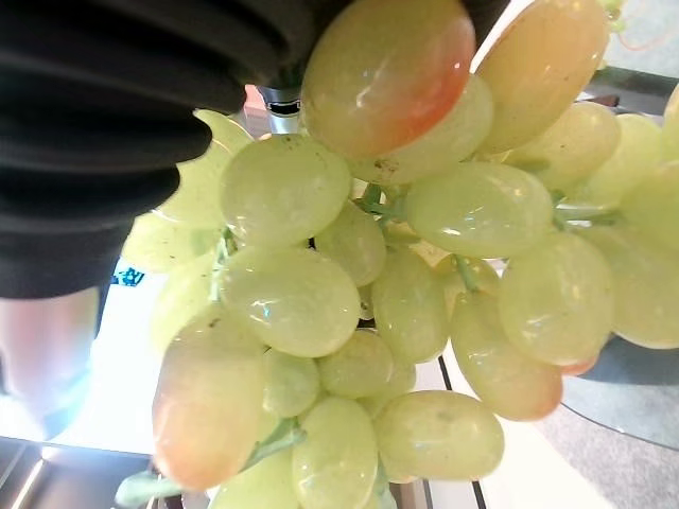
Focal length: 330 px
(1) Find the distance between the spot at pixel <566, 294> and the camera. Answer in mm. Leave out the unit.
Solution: 77
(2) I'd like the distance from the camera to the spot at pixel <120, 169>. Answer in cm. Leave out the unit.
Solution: 5
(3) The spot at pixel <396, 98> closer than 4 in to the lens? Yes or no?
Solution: Yes.
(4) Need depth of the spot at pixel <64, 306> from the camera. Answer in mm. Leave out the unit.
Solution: 58
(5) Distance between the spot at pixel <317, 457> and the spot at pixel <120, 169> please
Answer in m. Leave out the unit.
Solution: 0.09
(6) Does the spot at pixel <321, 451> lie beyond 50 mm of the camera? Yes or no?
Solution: Yes.
